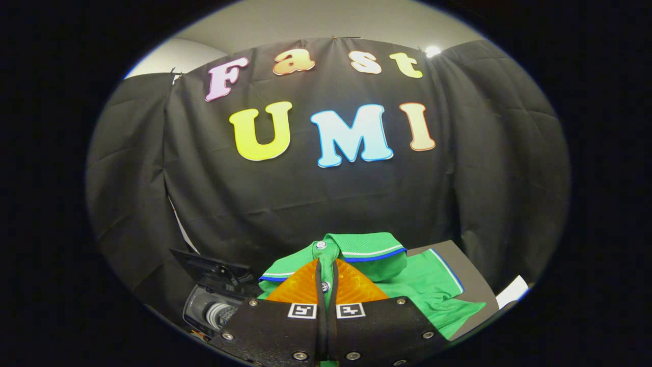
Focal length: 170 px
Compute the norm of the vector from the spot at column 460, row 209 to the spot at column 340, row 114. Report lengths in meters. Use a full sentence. The distance from the spot at column 460, row 209 to the spot at column 340, row 114 is 0.809 m.
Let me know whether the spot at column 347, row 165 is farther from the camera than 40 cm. yes
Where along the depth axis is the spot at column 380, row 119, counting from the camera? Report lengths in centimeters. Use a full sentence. The depth of the spot at column 380, row 119 is 67.0 cm.
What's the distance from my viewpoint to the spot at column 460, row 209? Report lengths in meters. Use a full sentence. Seen from the camera, the spot at column 460, row 209 lies at a depth of 0.666 m.
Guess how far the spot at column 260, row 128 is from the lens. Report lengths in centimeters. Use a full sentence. The estimated depth of the spot at column 260, row 128 from the camera is 69.3 cm.
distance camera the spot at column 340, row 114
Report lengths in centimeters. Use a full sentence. Seen from the camera, the spot at column 340, row 114 lies at a depth of 68.4 cm.
